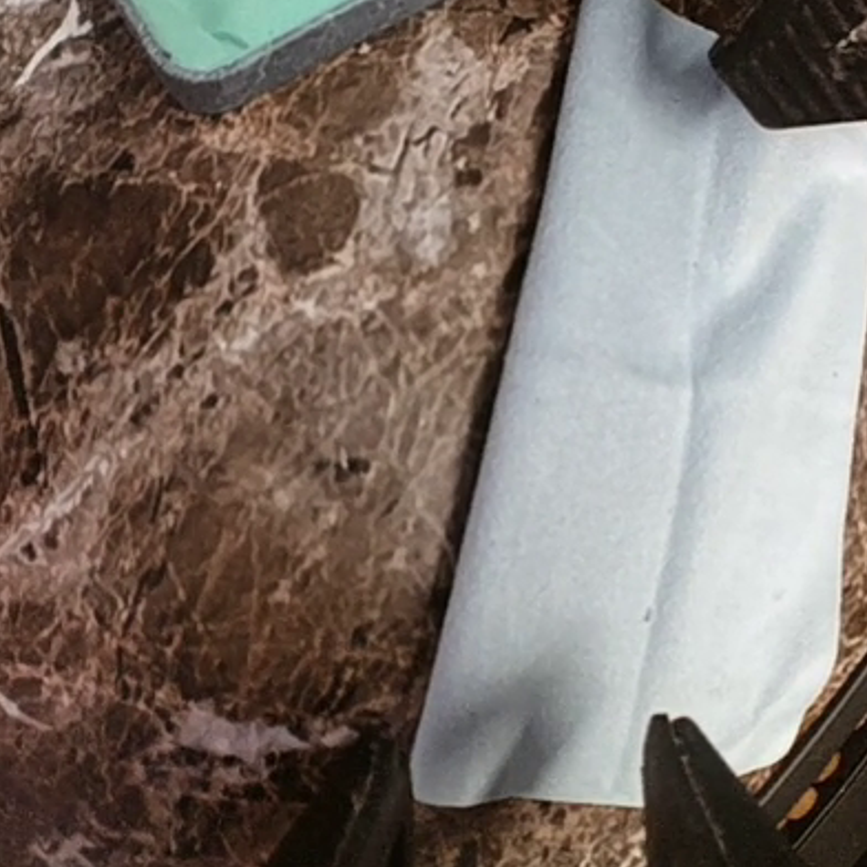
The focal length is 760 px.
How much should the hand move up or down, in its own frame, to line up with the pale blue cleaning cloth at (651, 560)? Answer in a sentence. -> Aligning the fingers with the pale blue cleaning cloth at (651, 560), as seen in the wrist camera, takes a vertical move of 0.8 cm up.
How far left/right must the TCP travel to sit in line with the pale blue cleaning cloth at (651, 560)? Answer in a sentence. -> In the left-right direction, the pale blue cleaning cloth at (651, 560) is displaced from the claw by 2.0 cm right.
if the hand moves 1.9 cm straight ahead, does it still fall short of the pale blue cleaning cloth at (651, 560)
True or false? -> True
